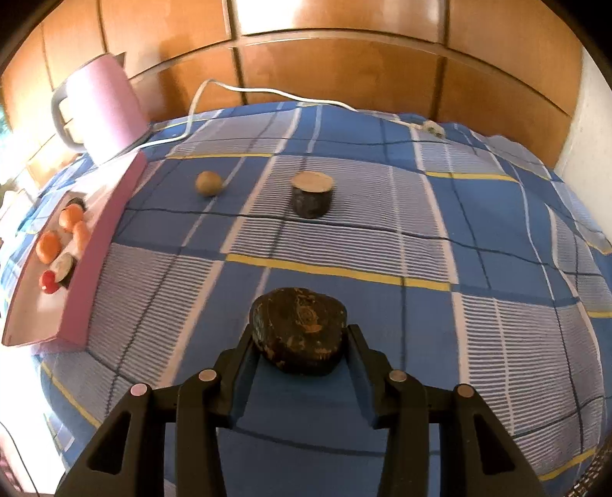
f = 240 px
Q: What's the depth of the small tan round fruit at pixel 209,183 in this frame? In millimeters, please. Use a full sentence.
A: The distance between the lens and the small tan round fruit at pixel 209,183 is 205 mm.
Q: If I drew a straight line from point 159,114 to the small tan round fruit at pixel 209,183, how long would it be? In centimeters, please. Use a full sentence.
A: Point 159,114 and the small tan round fruit at pixel 209,183 sit about 46 cm from each other.
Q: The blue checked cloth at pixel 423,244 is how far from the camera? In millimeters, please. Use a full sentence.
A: The blue checked cloth at pixel 423,244 has a depth from the camera of 169 mm.
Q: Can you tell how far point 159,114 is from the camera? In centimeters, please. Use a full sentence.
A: Relative to the camera, point 159,114 sits at a depth of 44 cm.
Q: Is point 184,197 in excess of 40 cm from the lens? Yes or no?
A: no
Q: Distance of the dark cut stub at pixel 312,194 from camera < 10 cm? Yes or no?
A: no
